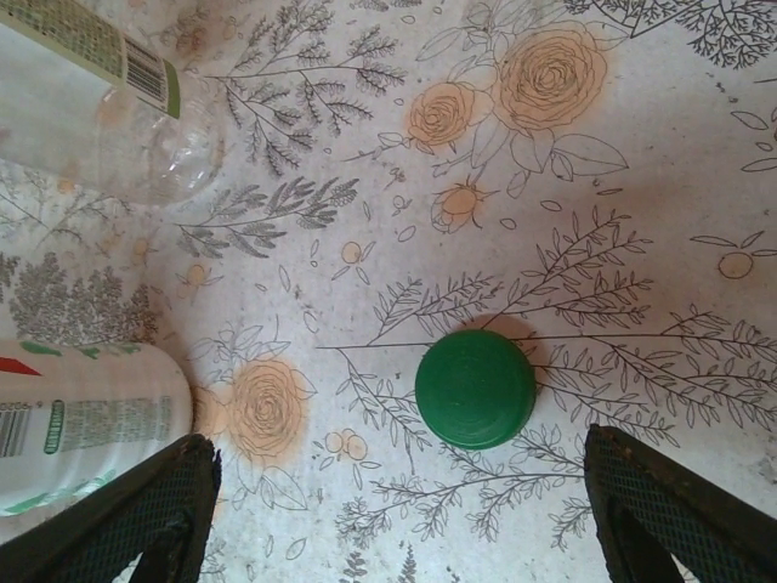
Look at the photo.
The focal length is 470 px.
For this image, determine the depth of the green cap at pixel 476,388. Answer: 5.9 in.
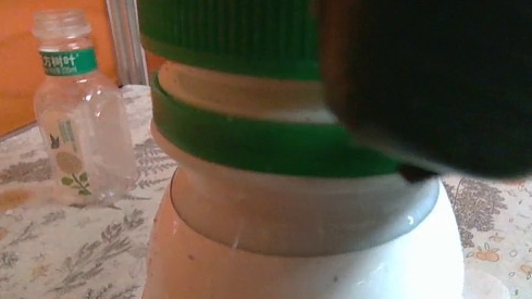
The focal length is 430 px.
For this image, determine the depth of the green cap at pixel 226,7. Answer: 1.6 in.
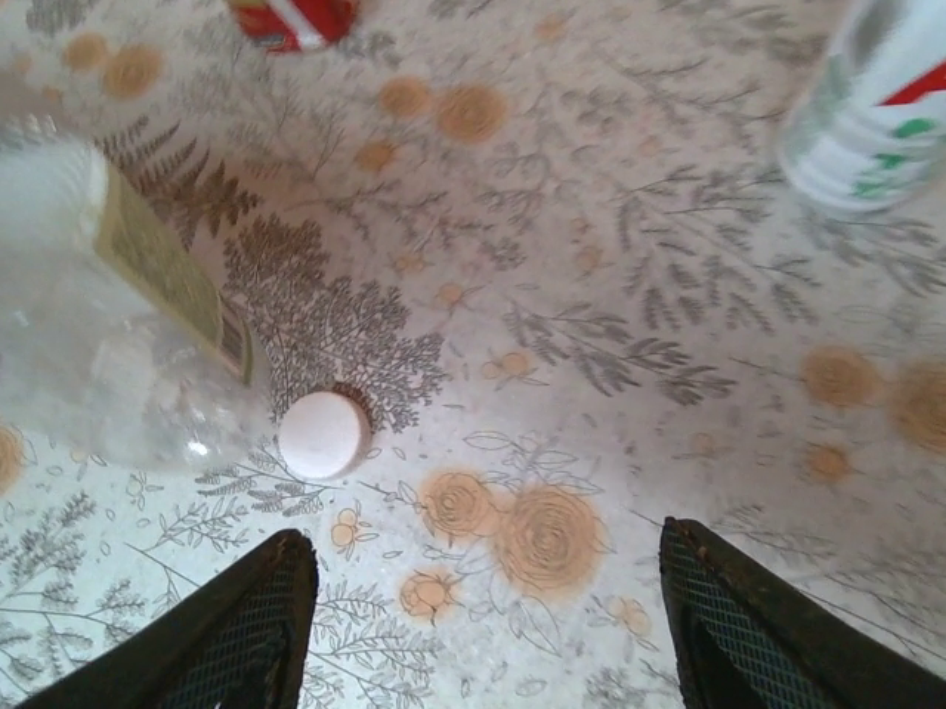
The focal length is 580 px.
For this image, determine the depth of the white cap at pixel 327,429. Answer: 10.0 in.
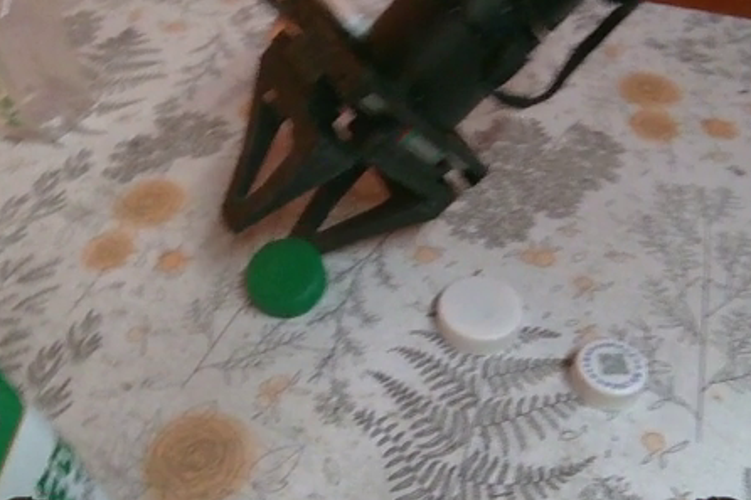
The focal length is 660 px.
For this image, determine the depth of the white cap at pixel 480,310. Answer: 11.9 in.
